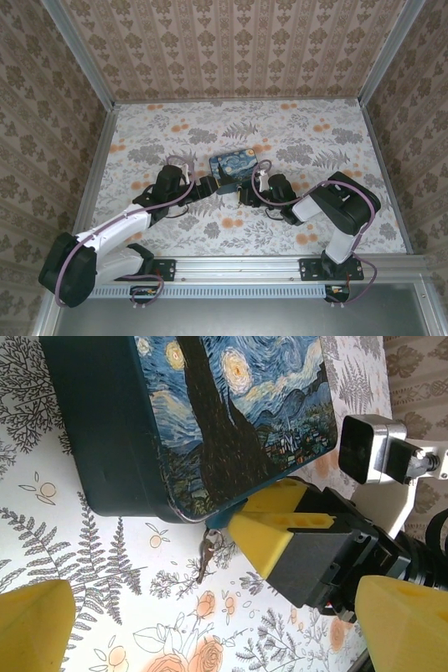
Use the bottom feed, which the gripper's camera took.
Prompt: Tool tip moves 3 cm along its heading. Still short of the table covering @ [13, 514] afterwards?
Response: Yes.

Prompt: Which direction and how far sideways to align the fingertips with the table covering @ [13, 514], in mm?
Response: left: 93

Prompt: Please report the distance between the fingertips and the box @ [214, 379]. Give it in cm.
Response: 9.4

